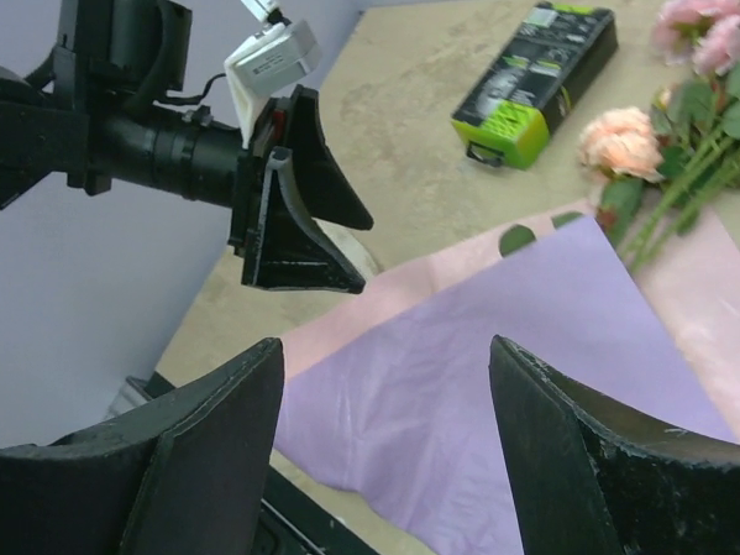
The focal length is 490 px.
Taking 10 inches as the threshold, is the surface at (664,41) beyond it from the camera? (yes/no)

Yes

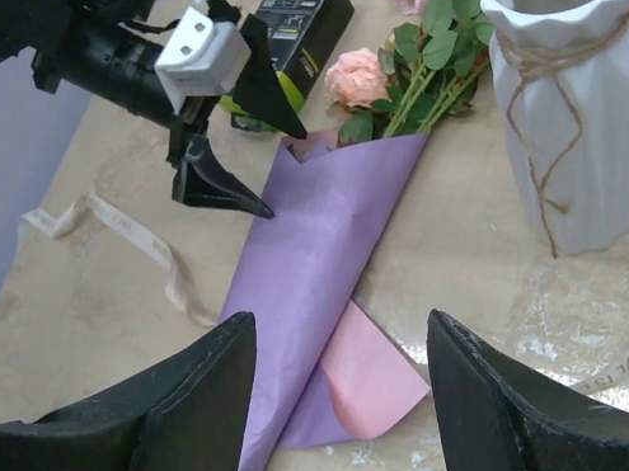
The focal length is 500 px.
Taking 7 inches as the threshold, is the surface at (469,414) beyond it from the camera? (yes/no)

No

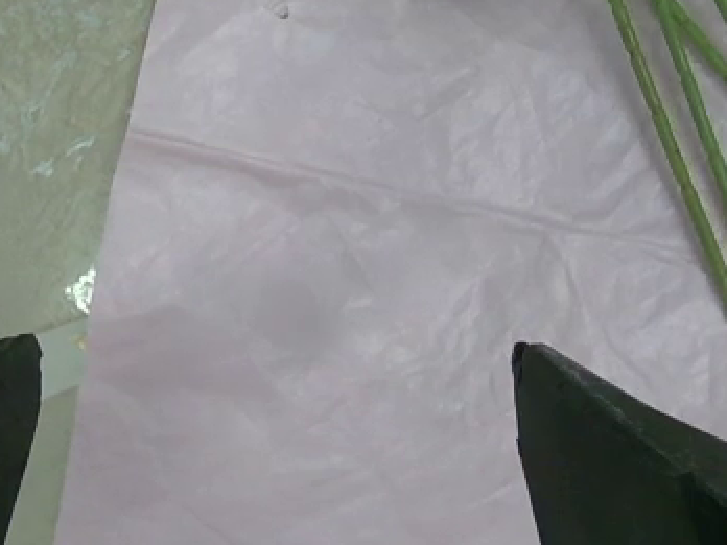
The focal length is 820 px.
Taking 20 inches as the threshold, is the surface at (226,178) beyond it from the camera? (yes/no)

No

